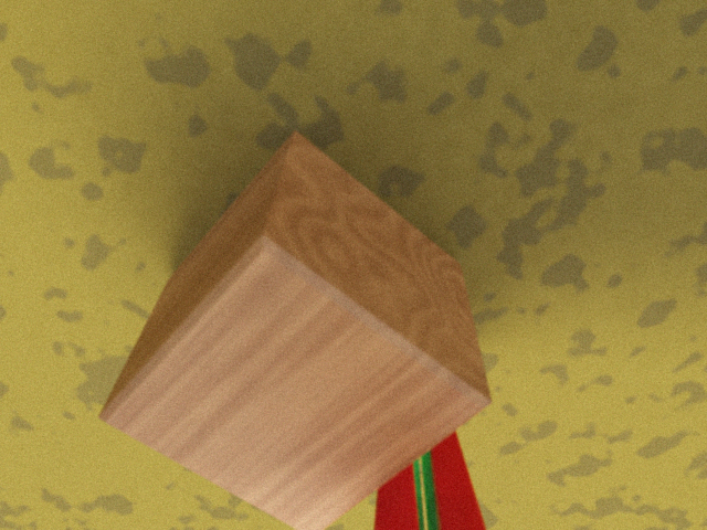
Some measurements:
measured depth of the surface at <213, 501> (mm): 166
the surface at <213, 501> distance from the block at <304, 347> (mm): 98
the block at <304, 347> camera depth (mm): 87
